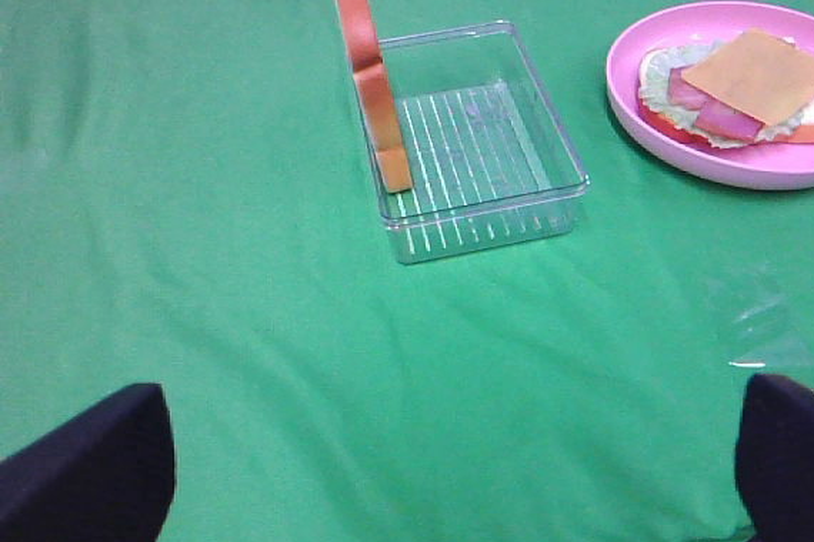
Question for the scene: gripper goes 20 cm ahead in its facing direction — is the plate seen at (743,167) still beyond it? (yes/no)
yes
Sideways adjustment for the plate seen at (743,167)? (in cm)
19.5 cm right
